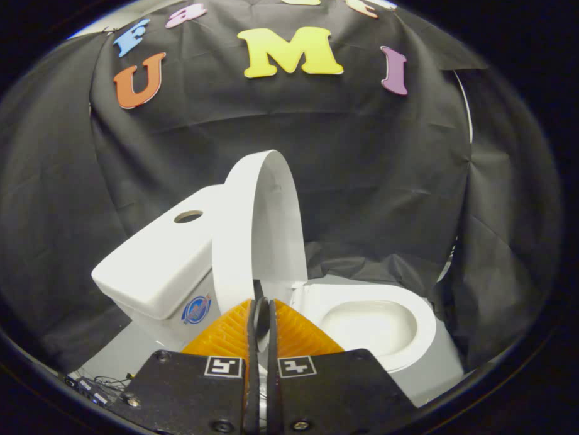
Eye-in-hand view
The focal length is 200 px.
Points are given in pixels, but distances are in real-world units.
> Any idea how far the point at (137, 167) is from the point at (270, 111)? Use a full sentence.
The Euclidean distance from the point at (137, 167) to the point at (270, 111) measures 0.780 m.
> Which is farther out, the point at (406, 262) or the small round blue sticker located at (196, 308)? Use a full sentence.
Ranking the point at (406, 262) and the small round blue sticker located at (196, 308) by depth, the farther comes out as the point at (406, 262).
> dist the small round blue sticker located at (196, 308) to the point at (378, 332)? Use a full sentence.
A straight line from the small round blue sticker located at (196, 308) to the point at (378, 332) would be 0.533 m long.
